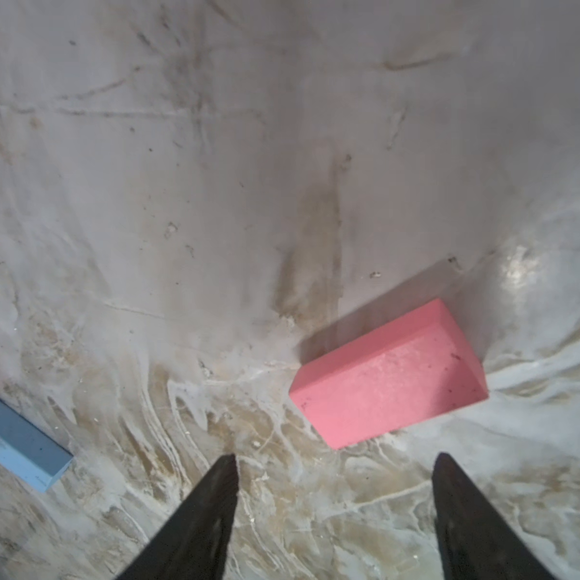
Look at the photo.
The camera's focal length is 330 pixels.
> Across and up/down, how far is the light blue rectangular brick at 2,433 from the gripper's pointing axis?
7.9 inches to the left; 2.9 inches down
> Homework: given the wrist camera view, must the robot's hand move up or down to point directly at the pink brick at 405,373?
Up
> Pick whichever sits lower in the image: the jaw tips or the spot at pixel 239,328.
The jaw tips
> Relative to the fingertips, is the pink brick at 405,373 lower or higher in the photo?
Higher
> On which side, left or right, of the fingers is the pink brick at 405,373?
Right
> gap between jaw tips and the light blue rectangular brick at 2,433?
Approximately 8.9 inches
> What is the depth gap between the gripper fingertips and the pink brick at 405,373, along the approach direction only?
Approximately 0.6 inches
